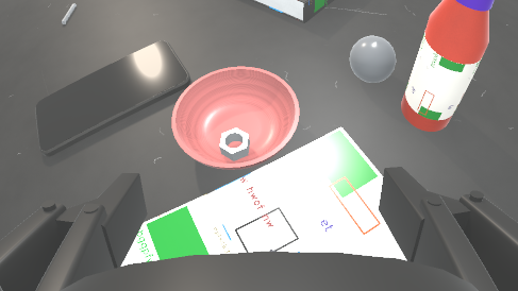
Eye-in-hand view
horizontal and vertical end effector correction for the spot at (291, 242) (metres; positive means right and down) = (+0.02, +0.05)
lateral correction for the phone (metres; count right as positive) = -0.14
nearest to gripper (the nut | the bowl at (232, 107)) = nut
